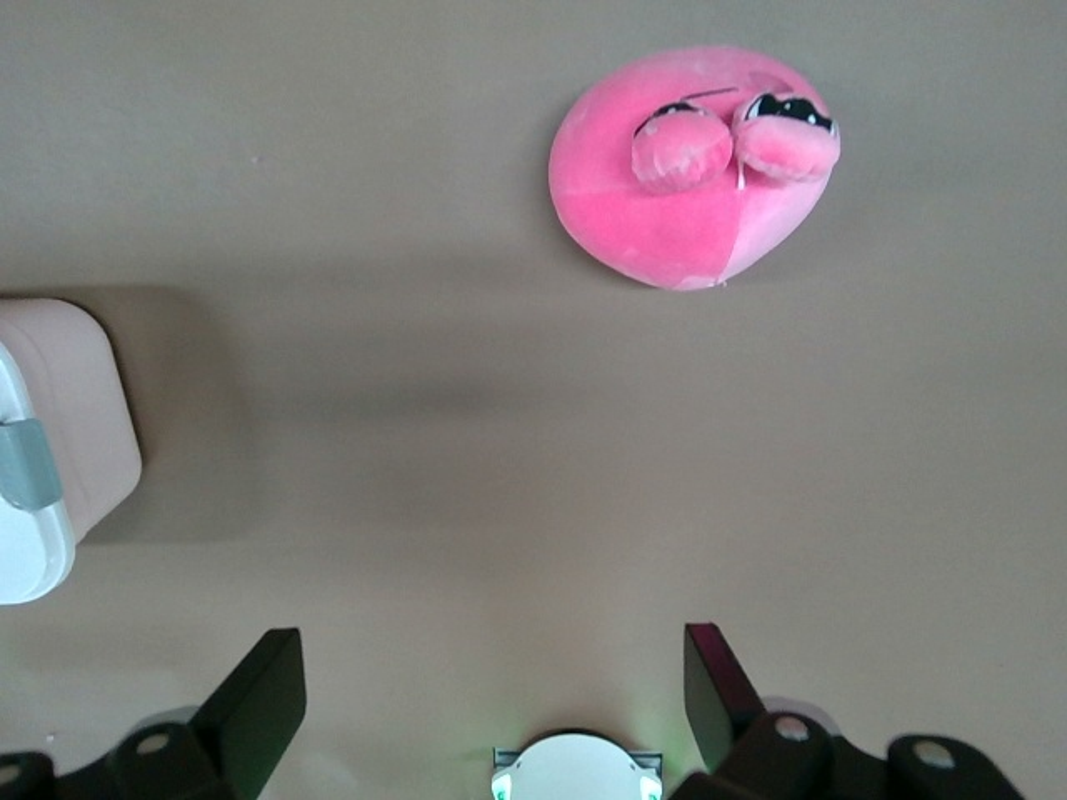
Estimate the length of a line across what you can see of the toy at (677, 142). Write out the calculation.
Physical size ≈ 14.5 cm
Edges: (621, 69), (763, 254)
Apparent size = √((763 − 621)² + (254 − 69)²) = 233 px
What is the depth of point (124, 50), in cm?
49.3
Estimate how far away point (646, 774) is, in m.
0.699
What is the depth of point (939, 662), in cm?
64.4
